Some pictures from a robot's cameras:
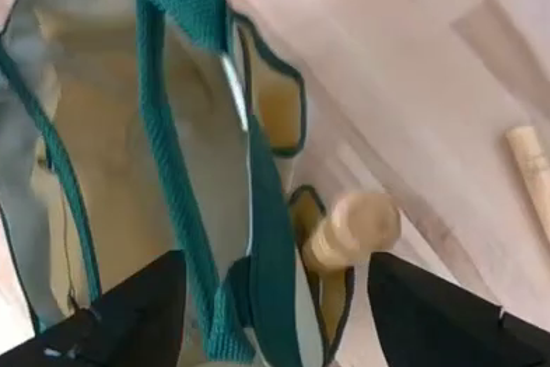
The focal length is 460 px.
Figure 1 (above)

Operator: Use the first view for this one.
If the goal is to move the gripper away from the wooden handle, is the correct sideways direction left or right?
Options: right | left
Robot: left
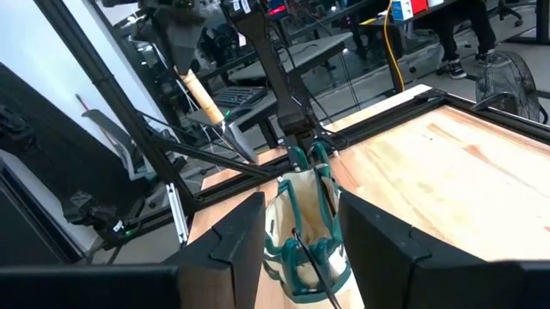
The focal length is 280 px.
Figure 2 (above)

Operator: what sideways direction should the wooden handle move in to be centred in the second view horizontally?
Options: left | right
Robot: right
